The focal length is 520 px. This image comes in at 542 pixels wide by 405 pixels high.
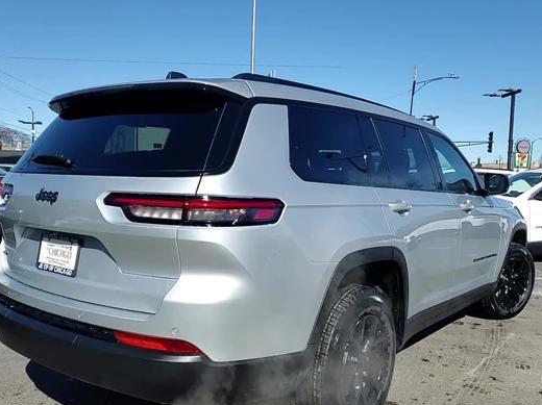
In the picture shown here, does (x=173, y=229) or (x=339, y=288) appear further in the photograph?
(x=339, y=288)

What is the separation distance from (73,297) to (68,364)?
306 mm

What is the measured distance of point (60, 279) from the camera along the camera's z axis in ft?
8.08

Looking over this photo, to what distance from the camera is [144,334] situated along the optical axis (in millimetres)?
2142

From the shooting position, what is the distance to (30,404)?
3.14 m

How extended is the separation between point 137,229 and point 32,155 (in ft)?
3.88

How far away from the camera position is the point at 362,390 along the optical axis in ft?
9.15

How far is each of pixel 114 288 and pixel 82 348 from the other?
0.99ft

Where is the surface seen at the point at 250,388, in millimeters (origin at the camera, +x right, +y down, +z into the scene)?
(-87, 797, 2189)

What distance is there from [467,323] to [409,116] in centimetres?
254

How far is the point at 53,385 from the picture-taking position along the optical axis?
3.42 meters

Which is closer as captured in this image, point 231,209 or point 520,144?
point 231,209

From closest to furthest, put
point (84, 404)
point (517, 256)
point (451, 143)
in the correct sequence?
1. point (84, 404)
2. point (451, 143)
3. point (517, 256)

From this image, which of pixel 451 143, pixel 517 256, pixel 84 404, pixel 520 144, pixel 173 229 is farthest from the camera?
pixel 520 144

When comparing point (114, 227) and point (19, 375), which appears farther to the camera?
point (19, 375)

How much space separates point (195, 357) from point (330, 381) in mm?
753

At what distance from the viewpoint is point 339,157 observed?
2835 mm

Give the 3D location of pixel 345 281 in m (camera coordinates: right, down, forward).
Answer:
(0.39, 0.42, 2.71)

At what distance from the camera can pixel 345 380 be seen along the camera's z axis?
2625 mm

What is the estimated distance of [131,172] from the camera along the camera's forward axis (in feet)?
7.53

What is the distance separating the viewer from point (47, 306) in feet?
8.13

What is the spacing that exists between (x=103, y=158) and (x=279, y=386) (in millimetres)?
1356

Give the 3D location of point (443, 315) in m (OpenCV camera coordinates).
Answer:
(1.29, 0.85, 3.86)
